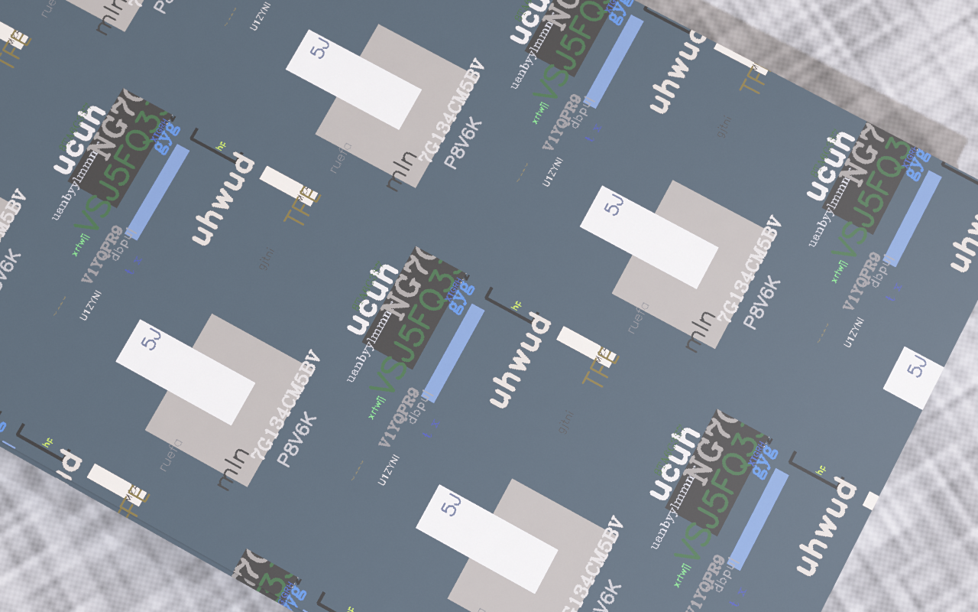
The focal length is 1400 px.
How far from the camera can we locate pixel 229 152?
243 mm

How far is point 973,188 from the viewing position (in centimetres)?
24.2

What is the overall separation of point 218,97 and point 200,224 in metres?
0.023

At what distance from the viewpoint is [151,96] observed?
9.61 inches

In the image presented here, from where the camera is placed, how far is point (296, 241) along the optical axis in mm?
241

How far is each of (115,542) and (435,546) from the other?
6.3cm

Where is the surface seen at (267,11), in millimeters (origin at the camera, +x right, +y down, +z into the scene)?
(-39, -52, 246)

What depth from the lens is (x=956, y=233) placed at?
241mm

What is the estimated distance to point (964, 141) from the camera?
0.266 metres

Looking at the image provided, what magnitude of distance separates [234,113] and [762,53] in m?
0.101

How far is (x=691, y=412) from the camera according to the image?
237mm

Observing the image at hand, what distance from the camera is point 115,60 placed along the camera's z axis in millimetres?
245

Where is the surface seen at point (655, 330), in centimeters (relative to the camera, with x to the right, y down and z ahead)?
(2.8, 0.4, 23.9)

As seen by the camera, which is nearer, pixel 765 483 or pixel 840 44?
pixel 765 483

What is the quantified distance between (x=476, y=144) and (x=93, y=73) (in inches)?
2.68

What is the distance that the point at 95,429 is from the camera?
23.7 cm

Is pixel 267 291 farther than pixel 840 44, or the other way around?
pixel 840 44

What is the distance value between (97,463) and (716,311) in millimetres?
108

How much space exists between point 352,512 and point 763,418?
71mm

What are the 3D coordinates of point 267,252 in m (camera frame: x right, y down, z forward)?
(-0.038, -0.009, 0.241)
